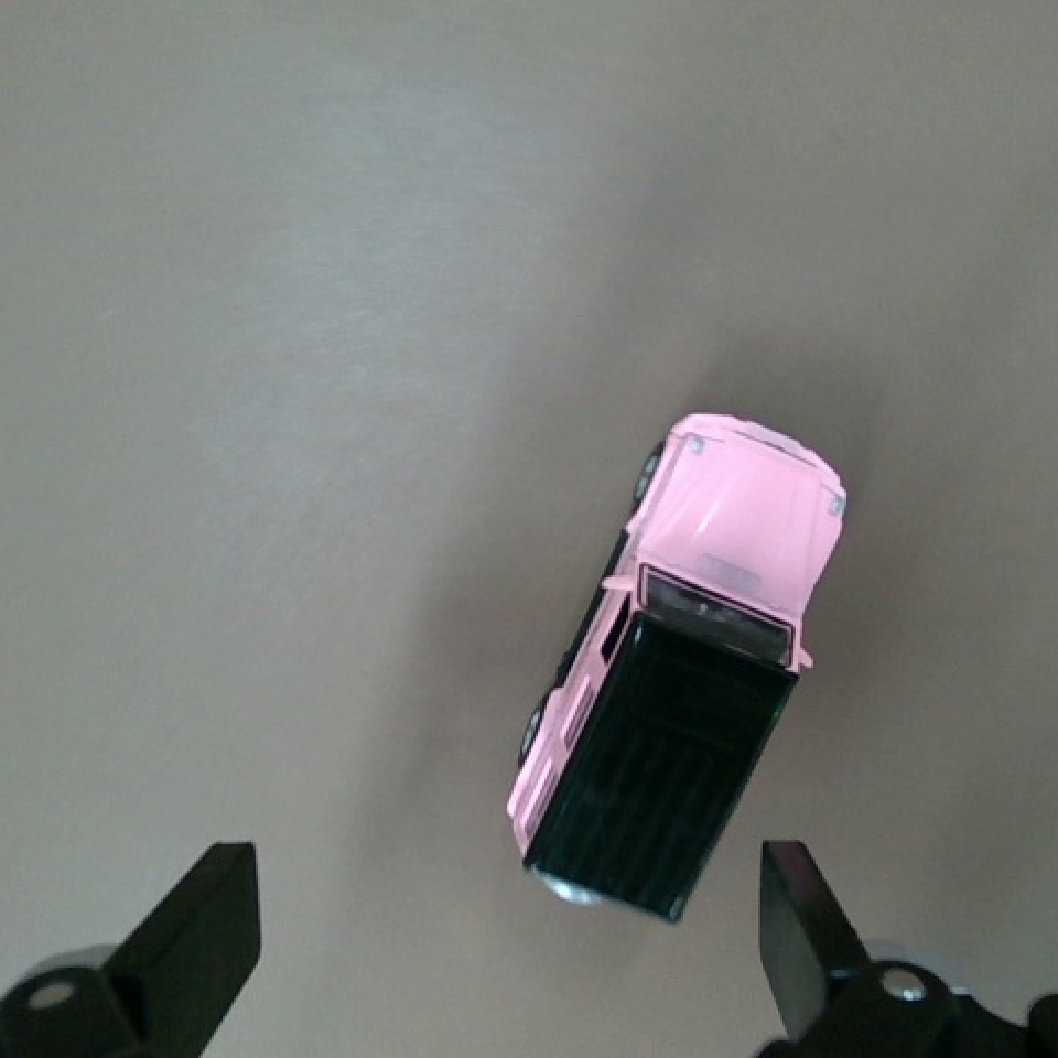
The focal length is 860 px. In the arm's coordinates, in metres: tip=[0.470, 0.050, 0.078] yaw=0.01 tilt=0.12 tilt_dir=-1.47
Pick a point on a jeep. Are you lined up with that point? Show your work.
Jeep: pixel (679, 662)
Going straight down, the gripper lands at: (525, 690)
Gap right in the picture ~ 0.037 m
Gap up in the picture ~ 0.026 m
Picture right, in the arm's axes = (cos(yaw), sin(yaw)) = (cos(0.01), sin(0.01)) = (1.000, 0.010)
Picture up, in the arm's axes = (-sin(yaw), cos(yaw)) = (-0.010, 1.000)
Move = gap right * picture right + gap up * picture up = 0.037 * (1.000, 0.010) + 0.026 * (-0.010, 1.000) = (0.037, 0.026) m
Target = tip + move = (0.470, 0.050) + (0.037, 0.026) = (0.507, 0.076) m
Length of the move = sqrt(0.037**2 + 0.026**2) = 0.045 m
Lined up (within 0.02 m)? 0.045 >= 0.02, so no
